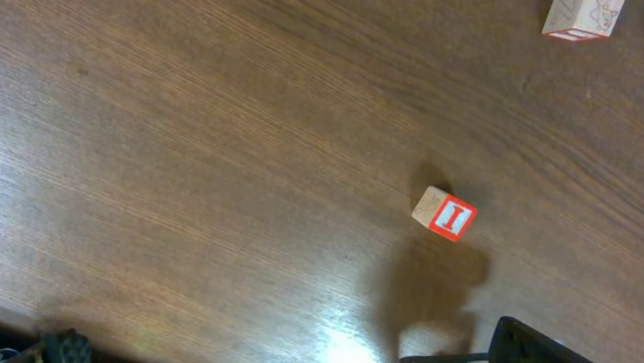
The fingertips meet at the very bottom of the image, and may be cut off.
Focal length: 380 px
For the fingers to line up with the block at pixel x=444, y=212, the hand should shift 13 centimeters to the right.
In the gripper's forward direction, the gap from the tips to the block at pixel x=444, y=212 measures 19 centimeters.
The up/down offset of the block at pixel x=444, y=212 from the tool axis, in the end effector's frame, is 6 centimeters down.
